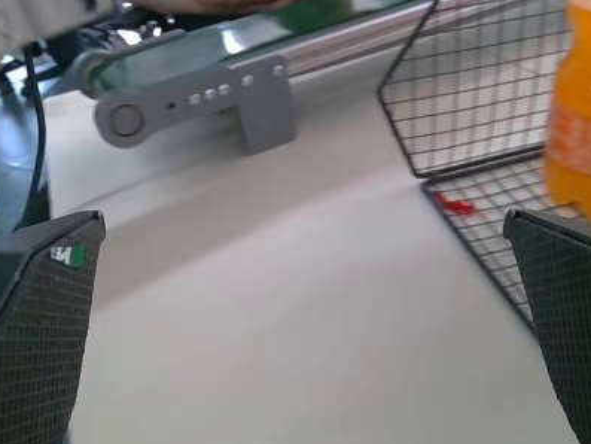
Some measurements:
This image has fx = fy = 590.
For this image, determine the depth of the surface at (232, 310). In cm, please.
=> About 30.9 cm.
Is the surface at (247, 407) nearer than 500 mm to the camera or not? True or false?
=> true
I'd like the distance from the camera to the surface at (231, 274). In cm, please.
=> 33.1 cm from the camera.
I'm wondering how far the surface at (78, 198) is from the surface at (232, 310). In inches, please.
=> Close to 7.2 in.
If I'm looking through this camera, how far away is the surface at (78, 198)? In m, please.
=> Looks like 0.422 m.
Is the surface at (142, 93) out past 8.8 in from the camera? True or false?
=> true
